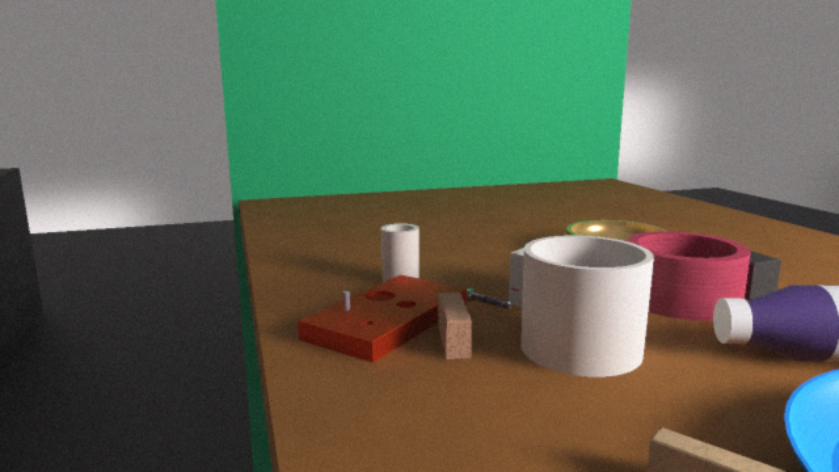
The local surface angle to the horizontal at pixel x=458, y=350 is 90 degrees.
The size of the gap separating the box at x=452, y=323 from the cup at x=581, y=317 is 37mm.
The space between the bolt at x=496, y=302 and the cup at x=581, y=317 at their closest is 39mm.
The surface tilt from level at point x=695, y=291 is 90 degrees.
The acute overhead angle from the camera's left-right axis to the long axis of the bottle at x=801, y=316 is 5 degrees.
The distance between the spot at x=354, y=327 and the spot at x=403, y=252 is 131mm.
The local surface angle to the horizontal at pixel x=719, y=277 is 90 degrees.
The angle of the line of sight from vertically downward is 76 degrees.
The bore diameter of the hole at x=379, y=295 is 24mm.
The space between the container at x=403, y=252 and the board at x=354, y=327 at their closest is 8mm.
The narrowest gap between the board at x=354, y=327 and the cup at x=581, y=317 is 67mm.
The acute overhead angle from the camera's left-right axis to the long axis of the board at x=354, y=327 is 57 degrees.
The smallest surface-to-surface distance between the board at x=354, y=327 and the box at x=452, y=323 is 5mm.
